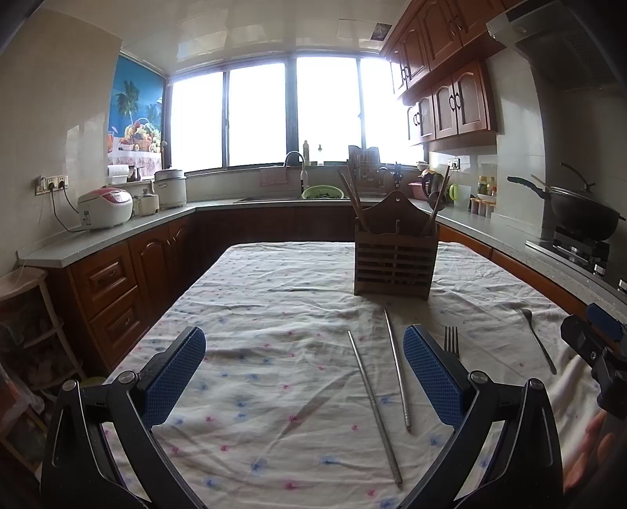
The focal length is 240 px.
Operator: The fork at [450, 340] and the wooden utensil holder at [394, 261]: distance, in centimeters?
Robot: ~16.8 centimeters
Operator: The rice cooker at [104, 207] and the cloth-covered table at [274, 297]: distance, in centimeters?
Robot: ~110.4 centimeters
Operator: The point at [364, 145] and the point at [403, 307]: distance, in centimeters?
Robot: ~206.9 centimeters
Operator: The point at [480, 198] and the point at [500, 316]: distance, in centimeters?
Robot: ~104.2 centimeters
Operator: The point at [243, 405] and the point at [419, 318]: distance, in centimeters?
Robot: ~28.1 centimeters
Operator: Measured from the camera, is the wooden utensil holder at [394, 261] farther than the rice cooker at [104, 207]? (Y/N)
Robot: N
